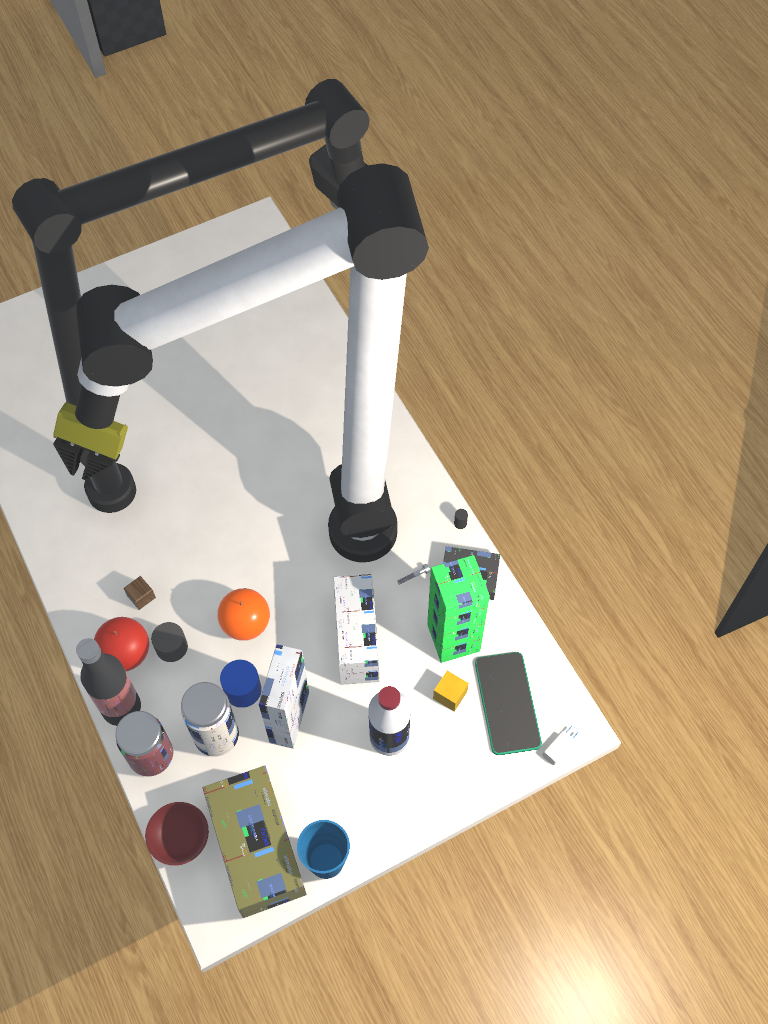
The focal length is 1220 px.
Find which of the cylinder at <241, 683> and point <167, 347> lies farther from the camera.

point <167, 347>

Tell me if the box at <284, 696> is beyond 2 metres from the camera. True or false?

False

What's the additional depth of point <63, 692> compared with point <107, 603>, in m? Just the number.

0.58

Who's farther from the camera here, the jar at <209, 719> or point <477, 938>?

point <477, 938>

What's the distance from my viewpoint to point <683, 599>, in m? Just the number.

2.58

